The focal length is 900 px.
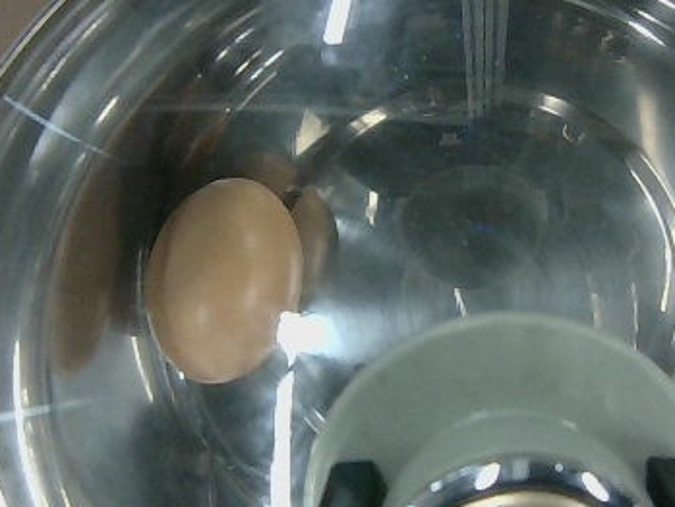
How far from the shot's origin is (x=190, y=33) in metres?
0.192

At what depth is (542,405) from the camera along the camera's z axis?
0.479ft

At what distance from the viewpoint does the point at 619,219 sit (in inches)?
10.30

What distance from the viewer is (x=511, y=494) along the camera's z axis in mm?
127

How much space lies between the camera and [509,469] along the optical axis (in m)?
0.130

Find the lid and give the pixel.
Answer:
(633, 51)

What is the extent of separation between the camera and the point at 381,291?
28.5 centimetres

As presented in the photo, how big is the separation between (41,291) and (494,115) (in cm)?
13.1

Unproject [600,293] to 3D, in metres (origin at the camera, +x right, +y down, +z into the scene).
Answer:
(0.081, 0.013, 0.273)

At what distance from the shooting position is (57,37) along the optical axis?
0.179 metres

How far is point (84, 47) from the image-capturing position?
0.595 feet

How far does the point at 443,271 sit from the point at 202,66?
0.110 meters

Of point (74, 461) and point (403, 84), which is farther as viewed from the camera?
point (403, 84)

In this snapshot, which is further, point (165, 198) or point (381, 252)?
point (381, 252)

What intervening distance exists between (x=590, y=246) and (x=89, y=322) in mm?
145

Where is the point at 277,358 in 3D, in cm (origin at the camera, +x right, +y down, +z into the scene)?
(-1.8, 3.2, 28.5)

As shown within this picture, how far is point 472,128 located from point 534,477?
15.3 cm

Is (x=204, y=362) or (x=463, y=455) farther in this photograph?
(x=204, y=362)
